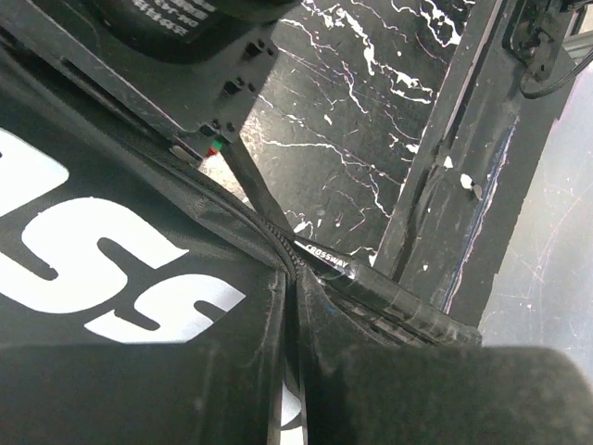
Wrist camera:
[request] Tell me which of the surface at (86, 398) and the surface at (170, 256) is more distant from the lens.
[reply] the surface at (170, 256)
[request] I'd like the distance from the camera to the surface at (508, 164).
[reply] 0.399 metres
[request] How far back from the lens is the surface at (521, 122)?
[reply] 0.400 metres
